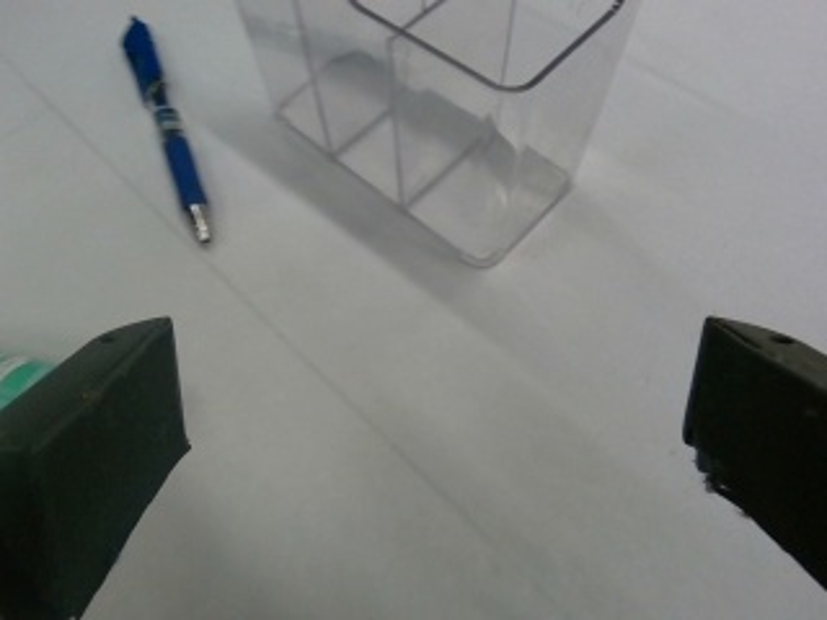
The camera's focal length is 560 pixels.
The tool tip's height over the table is 82 mm.
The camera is 186 mm above the table.
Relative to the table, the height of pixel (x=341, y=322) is 0 mm.
